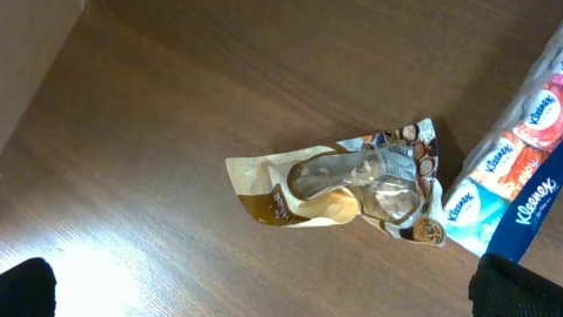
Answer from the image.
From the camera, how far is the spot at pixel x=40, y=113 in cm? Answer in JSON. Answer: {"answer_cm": 53.4}
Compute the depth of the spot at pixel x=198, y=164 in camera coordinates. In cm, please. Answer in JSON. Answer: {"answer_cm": 46.5}
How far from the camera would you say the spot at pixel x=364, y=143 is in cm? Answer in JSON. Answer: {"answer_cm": 41.6}
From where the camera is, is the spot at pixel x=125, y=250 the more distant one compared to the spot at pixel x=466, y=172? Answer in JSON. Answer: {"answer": true}
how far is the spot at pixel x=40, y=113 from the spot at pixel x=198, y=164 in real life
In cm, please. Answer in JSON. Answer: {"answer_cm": 26.0}
